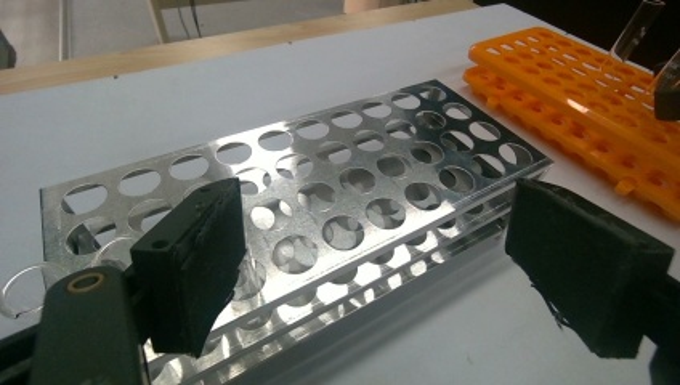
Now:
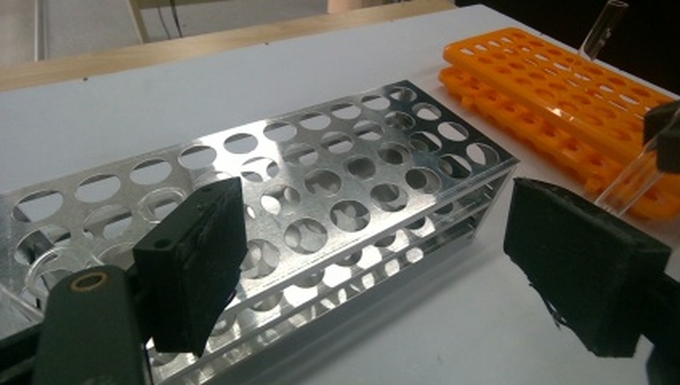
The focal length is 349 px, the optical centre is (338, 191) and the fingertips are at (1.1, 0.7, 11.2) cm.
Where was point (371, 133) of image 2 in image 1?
[399, 132]
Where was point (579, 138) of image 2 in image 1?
[610, 140]
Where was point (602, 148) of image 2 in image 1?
[634, 150]
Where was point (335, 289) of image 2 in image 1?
[364, 288]
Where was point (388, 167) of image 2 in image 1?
[421, 166]
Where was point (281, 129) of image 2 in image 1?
[313, 127]
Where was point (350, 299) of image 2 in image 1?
[378, 298]
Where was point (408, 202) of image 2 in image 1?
[443, 201]
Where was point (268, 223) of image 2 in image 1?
[305, 220]
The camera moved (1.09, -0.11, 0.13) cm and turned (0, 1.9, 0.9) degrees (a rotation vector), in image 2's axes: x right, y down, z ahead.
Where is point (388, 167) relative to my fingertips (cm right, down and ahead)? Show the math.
In image 1: (421, 166)
Lens distortion: small
Without the rotation = (421, 166) rotated by (0, -1.9, -0.9) degrees = (408, 165)
Shift in x = 408 − 388 = 20 px
Pixels from centre = 408 − 338 = 70 px
Depth = (focal length × move right − pixels from centre × move ahead) / shift = (349 × 1.09 − 70 × 0.13) / 20 = (380.41 − 9.1) / 20 = 371.31 / 20 = 18.6 cm
Right of the camera = (x − centre x) × depth / focal length = (388 − 338) × 18.6 / 349 = 2.7 cm
Down from the camera = (y − centre y) × depth / focal length = (167 − 191) × 18.6 / 349 = -1.3 cm
From the fingertips = (right, down, depth) − fingertips = (2.7, -1.3, 18.6) − (1.1, 0.7, 11.2) = (1.6, -2.0, 7.4) cm
Would closing now pinch that exact spot? no
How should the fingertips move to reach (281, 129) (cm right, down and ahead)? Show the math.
In image 1: (313, 127)
Lens distortion: small
Without the rotation = (313, 127) rotated by (0, -1.9, -0.9) degrees = (300, 127)
Shift in x = 300 − 281 = 19 px
Pixels from centre = 300 − 338 = -38 px
Depth = (focal length × move right − pixels from centre × move ahead) / shift = (349 × 1.09 − (-38) × 0.13) / 19 = (380.41 − (-4.94)) / 19 = 385.35 / 19 = 20.3 cm
Right of the camera = (x − centre x) × depth / focal length = (281 − 338) × 20.3 / 349 = -3.3 cm
Down from the camera = (y − centre y) × depth / focal length = (129 − 191) × 20.3 / 349 = -3.6 cm
From the fingertips = (right, down, depth) − fingertips = (-3.3, -3.6, 20.3) − (1.1, 0.7, 11.2) = (-4.4, -4.3, 9.1) cm
Would closing now pinch that exact spot? no
